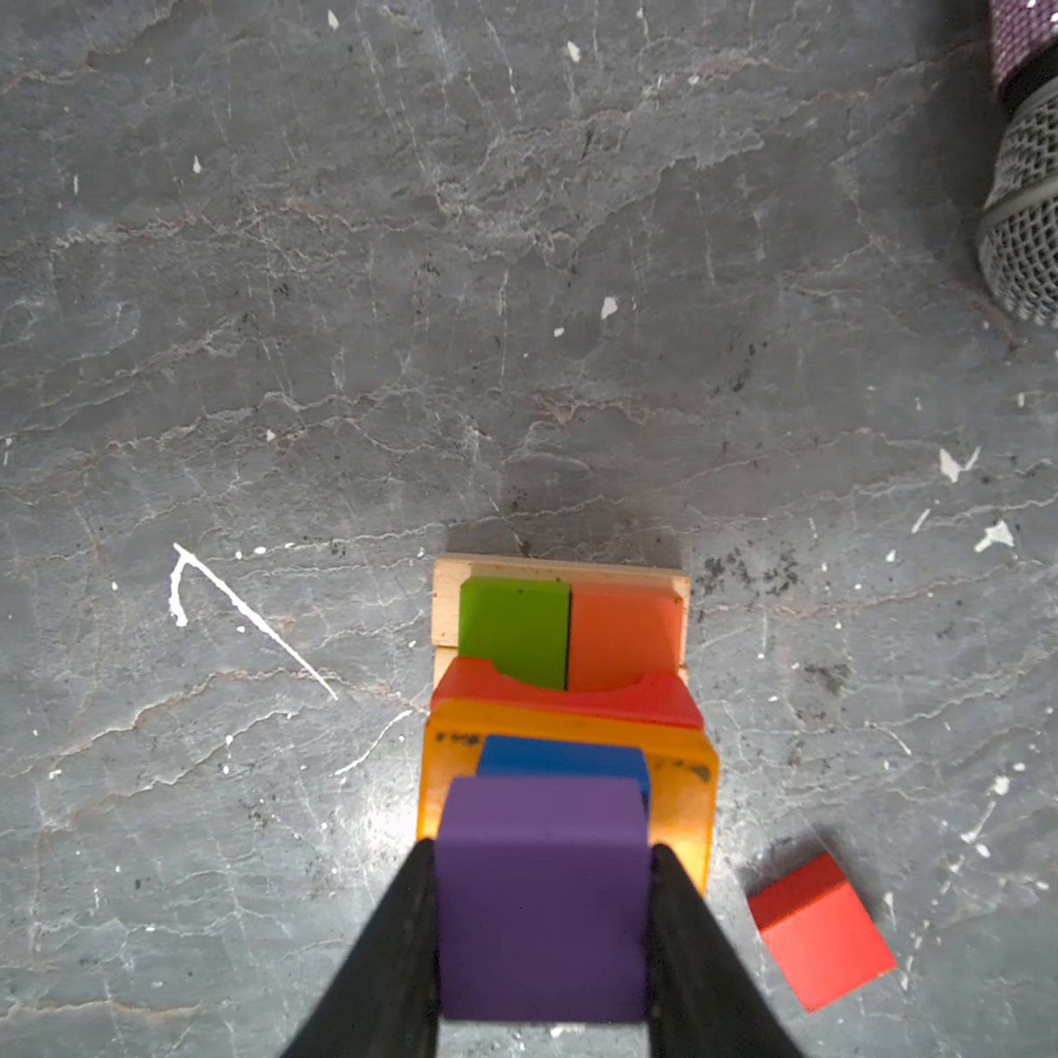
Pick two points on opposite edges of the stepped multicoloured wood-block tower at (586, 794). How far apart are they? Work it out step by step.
True span ≈ 5.7 cm
Endpoints: (421, 783), (714, 803)
Span in pixels = √((714 - 421)² + (803 - 783)²) = 294 px
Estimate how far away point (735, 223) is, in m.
0.175
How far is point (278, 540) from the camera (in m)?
0.190
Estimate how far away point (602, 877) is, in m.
0.084
